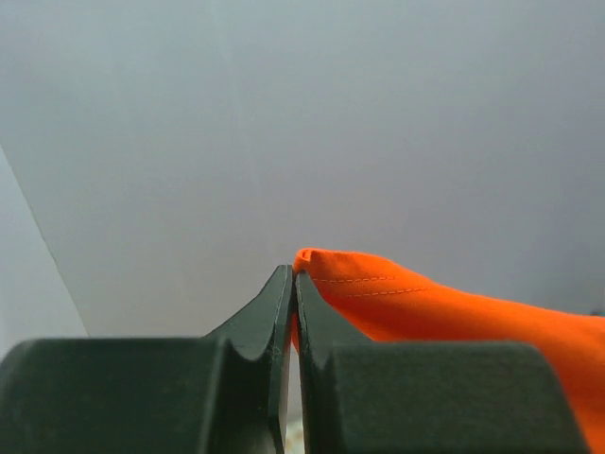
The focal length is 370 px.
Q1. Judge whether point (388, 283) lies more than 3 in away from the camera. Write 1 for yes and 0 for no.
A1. 1

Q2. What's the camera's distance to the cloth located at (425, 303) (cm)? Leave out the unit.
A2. 14.5

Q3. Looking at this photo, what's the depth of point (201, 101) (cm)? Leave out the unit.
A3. 60.5

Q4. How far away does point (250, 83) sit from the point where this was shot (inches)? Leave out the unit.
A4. 24.1

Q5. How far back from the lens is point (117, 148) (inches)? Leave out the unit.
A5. 23.6

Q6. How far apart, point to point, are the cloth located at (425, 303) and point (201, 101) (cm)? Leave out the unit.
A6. 55.7

